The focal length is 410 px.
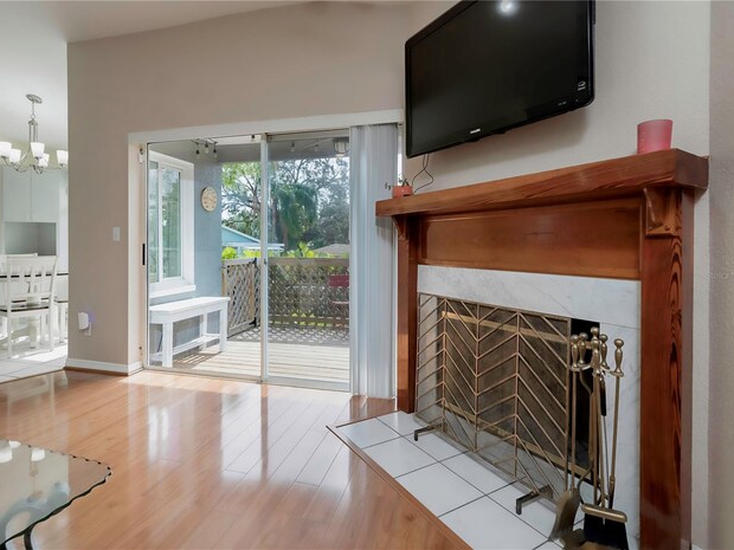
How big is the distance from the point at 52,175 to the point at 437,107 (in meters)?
5.99

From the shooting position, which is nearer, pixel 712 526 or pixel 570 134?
pixel 712 526

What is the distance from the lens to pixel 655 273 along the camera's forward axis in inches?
48.6

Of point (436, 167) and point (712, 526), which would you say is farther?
point (436, 167)

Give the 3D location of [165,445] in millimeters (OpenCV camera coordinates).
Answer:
(-1039, 878, 2097)

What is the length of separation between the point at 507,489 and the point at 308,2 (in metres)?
3.20

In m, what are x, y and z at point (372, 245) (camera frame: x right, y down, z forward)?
(0.04, -0.20, 2.79)

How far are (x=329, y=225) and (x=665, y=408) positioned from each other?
222cm

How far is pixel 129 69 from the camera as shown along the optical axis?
3.30m

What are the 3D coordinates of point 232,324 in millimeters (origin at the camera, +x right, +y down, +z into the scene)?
(-1521, 563, 4603)

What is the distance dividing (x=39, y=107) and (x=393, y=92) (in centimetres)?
447

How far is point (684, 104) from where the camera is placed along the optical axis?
1.28 m

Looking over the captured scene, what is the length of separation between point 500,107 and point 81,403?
10.0 ft

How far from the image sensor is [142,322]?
3.45m

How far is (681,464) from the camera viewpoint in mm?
1230

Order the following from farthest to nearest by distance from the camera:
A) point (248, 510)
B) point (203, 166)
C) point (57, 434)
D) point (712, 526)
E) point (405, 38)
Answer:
point (203, 166), point (405, 38), point (57, 434), point (248, 510), point (712, 526)

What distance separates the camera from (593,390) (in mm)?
1335

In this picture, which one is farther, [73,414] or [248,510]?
[73,414]

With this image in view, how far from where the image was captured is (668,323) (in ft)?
3.98

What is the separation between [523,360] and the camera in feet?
5.71

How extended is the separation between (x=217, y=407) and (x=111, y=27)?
9.88ft

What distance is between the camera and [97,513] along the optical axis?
5.07 ft

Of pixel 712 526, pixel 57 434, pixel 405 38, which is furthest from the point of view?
pixel 405 38
